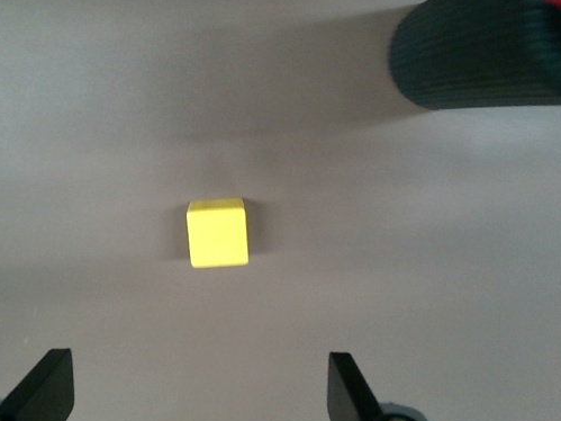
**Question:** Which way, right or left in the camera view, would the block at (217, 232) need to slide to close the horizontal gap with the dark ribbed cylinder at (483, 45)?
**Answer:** right

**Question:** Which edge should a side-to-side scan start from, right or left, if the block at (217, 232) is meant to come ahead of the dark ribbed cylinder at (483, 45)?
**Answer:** left

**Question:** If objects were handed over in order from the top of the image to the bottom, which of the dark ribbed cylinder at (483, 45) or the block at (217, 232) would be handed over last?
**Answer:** the block

